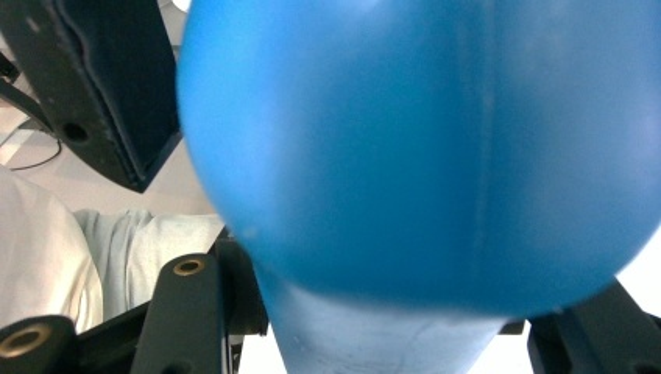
- the spot at (565, 328) camera depth: 63 millimeters
- farthest of the spot at (133, 345) and the spot at (295, 39): The spot at (133, 345)
- Euclidean distance the spot at (544, 335) to the spot at (365, 338): 37 millimeters
- lens-to-spot at (296, 69) distance: 45 millimeters
- the spot at (429, 111) depth (from camera): 44 millimeters
- the spot at (365, 338) observed depth: 67 millimeters
- the spot at (544, 335) observed depth: 68 millimeters
